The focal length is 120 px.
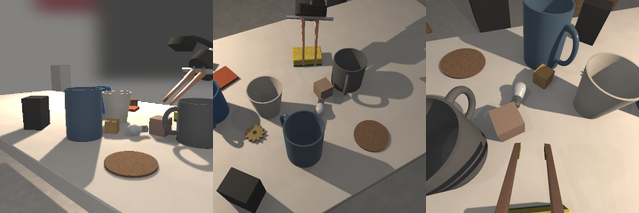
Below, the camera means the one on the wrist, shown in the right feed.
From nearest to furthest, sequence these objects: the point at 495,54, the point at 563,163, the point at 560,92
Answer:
the point at 563,163 < the point at 560,92 < the point at 495,54

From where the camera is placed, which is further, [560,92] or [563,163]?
[560,92]

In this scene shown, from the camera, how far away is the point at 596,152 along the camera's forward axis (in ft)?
0.63

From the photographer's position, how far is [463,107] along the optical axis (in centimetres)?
21.8

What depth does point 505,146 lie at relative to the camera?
191mm

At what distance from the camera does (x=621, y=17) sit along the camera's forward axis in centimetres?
41.4

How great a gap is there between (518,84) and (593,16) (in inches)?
9.58

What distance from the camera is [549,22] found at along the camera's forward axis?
18.1cm

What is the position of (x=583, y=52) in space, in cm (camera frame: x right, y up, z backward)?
(13.3, 14.0, -31.0)

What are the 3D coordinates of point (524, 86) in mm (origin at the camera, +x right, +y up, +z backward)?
(-14, 36, -216)

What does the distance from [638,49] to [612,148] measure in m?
0.32

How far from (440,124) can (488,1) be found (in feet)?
5.53

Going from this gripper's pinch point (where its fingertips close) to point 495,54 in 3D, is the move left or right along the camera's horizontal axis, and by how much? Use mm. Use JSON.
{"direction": "left", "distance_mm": 86}

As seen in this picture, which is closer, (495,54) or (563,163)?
(563,163)

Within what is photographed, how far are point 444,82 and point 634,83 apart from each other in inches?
12.87

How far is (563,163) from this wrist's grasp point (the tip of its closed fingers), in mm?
84

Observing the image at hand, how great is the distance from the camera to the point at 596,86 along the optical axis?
146mm

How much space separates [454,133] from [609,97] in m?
0.22

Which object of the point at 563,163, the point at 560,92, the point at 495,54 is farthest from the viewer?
the point at 495,54

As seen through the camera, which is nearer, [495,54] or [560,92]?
[560,92]

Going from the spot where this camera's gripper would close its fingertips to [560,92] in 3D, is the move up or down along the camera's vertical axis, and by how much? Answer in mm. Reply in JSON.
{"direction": "up", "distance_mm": 69}

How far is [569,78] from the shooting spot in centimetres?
26.5

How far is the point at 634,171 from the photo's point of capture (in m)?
0.18

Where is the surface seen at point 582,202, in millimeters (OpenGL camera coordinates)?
(67, -128, -161)

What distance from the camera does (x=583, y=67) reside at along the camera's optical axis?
28.3 centimetres
